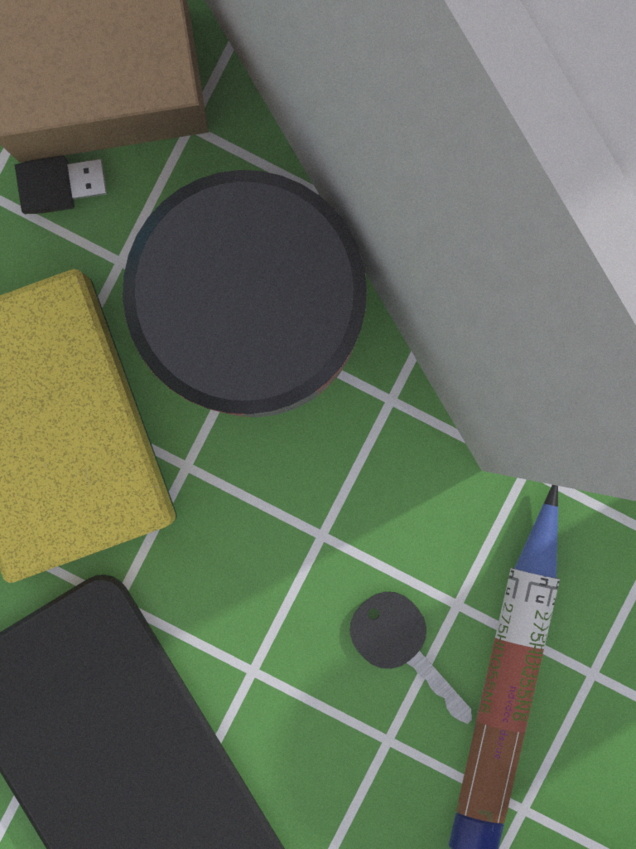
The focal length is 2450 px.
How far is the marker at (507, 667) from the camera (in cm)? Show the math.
Real span ≈ 1.7 cm
Edge pixels: (489, 663), (537, 674)
Span in pixels = √((537 - 489)² + (674 - 663)²) = 49 px
Depth = focal length × real span / span in pixels = 2450 × 1.7 / 49 = 85.0 cm
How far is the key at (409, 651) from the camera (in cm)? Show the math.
Real span ≈ 5.3 cm
Edge pixels: (362, 604), (471, 713)
Span in pixels = √((471 - 362)² + (713 - 604)²) = 154 px
Depth = focal length × real span / span in pixels = 2450 × 5.3 / 154 = 84.3 cm
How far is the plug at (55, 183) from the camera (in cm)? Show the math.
Real span ≈ 2.9 cm
Edge pixels: (18, 189), (104, 176)
Span in pixels = √((104 - 18)² + (189 - 176)²) = 87 px
Depth = focal length × real span / span in pixels = 2450 × 2.9 / 87 = 81.7 cm
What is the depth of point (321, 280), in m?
0.740
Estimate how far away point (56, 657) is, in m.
0.841
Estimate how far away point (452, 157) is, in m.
0.410
